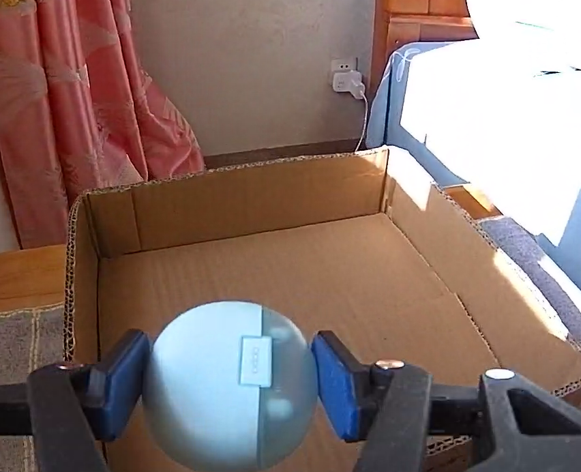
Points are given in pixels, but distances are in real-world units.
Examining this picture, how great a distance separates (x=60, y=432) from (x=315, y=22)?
1.442 meters

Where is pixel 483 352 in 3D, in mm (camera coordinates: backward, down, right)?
(-307, 75, 125)

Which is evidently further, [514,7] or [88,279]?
[514,7]

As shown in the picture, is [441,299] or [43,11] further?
[43,11]

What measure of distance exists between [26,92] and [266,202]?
511 mm

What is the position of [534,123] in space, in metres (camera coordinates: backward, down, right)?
(-0.896, -0.212, 0.480)

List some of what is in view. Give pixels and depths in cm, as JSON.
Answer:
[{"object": "round pale-blue case", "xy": [217, 391], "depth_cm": 11.9}, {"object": "open cardboard box", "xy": [306, 268], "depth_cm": 37.6}, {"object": "pink curtain", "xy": [61, 36], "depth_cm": 66.5}]

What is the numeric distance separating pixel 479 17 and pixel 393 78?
298 millimetres

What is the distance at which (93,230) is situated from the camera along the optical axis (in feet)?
1.154

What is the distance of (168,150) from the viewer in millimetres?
1150

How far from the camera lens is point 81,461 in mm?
65

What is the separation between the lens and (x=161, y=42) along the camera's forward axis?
1245 mm

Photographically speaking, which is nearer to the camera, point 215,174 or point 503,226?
point 215,174

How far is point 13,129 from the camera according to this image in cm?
70.8

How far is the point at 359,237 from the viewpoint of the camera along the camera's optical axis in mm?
408

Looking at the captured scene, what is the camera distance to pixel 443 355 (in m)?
0.309

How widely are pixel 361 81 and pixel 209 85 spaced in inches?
18.31

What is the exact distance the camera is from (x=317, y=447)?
0.845ft
